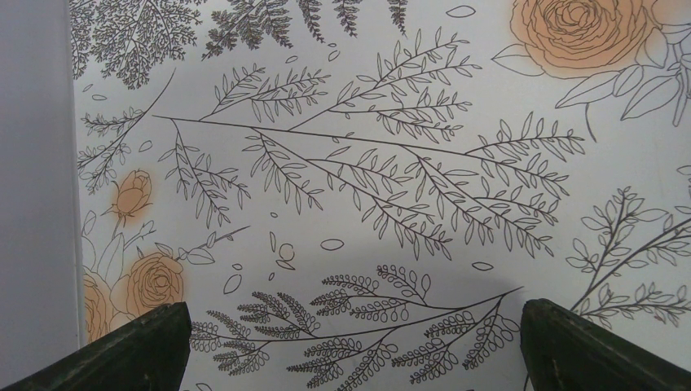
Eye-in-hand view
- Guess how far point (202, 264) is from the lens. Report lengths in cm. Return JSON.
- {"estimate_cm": 12.9}
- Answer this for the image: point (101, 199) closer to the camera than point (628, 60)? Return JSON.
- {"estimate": false}
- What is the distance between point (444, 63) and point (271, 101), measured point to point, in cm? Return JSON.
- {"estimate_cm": 6.4}
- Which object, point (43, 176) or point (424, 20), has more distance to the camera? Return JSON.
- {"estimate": "point (43, 176)"}
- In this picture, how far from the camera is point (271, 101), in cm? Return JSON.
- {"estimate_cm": 13.3}
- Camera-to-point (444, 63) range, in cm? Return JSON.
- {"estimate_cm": 11.7}
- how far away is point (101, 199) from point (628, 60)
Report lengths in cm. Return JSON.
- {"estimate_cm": 19.6}
